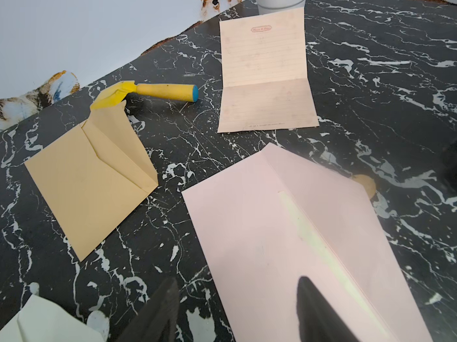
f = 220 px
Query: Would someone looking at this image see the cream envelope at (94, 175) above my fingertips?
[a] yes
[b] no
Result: a
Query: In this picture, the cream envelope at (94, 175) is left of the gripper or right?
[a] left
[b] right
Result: a
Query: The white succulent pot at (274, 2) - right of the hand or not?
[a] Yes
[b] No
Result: a
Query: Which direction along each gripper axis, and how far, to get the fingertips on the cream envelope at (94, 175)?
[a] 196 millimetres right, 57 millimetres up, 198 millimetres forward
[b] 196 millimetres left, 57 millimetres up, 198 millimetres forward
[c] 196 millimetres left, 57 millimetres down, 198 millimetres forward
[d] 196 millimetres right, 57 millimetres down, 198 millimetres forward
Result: c
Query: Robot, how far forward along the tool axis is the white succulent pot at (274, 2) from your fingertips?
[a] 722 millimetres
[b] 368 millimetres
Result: b
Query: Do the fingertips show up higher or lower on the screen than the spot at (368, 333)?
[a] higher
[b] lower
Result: a
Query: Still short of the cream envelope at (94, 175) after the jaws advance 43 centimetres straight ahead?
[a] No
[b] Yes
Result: a
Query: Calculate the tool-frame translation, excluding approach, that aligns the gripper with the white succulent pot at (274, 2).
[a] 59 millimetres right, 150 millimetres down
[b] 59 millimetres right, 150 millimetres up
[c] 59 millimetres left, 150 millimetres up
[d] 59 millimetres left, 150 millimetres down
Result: b
